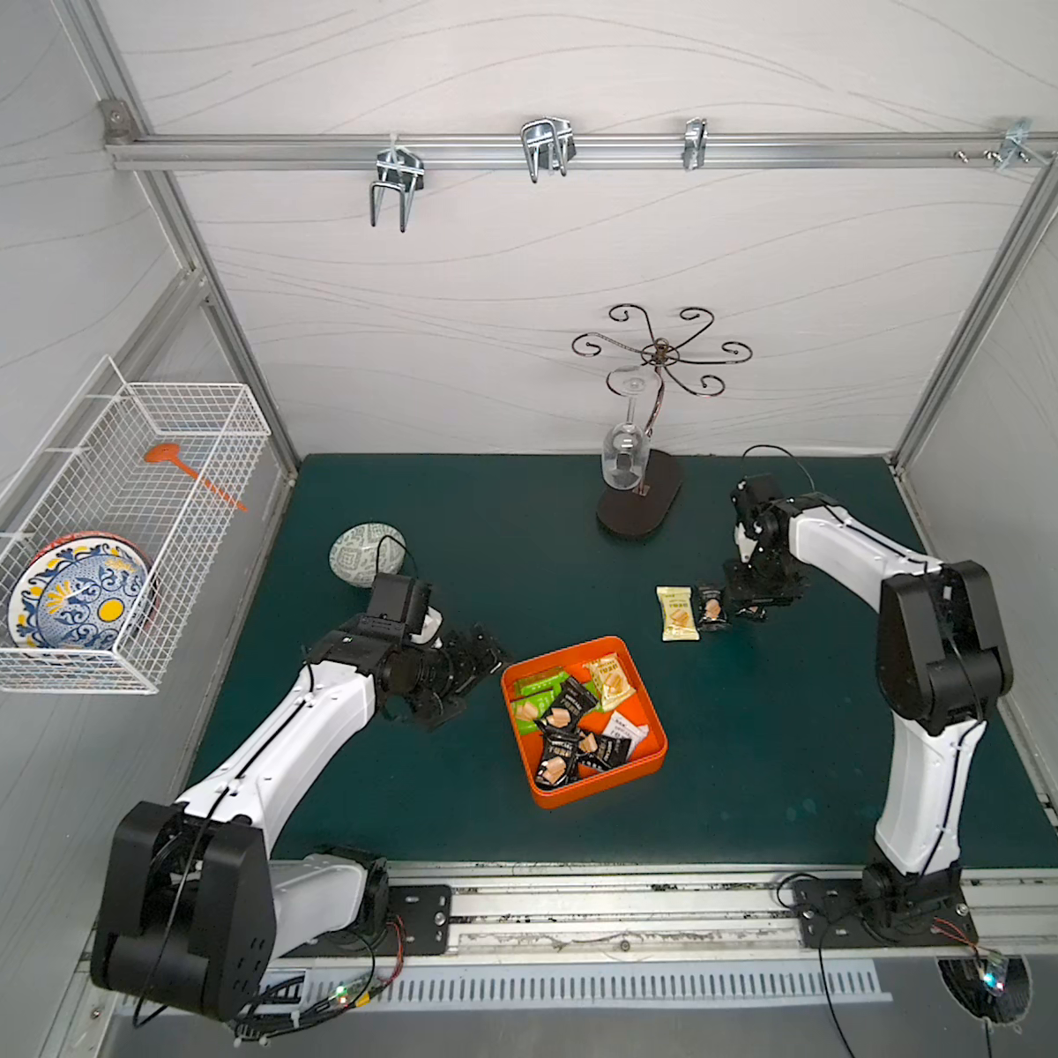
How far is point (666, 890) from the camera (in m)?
0.78
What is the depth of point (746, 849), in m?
0.81
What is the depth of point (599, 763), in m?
0.84
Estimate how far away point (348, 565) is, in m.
1.06
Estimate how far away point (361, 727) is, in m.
0.59
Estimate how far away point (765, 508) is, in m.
0.78
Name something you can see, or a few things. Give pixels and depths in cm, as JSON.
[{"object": "black scrolled glass stand", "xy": [633, 512], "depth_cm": 115.3}, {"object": "clear wine glass", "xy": [627, 450], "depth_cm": 96.6}, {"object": "aluminium base rail", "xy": [502, 919], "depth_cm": 76.1}]
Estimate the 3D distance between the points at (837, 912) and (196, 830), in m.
0.69
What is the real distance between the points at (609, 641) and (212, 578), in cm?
51.0
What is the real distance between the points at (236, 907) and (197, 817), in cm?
6.8
